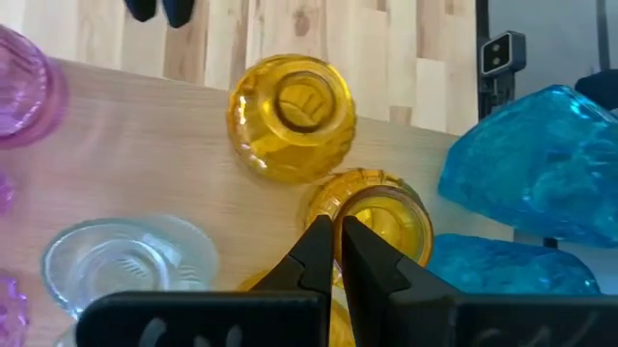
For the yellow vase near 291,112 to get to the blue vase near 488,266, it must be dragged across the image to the right.
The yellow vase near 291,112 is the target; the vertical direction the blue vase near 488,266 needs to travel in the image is up.
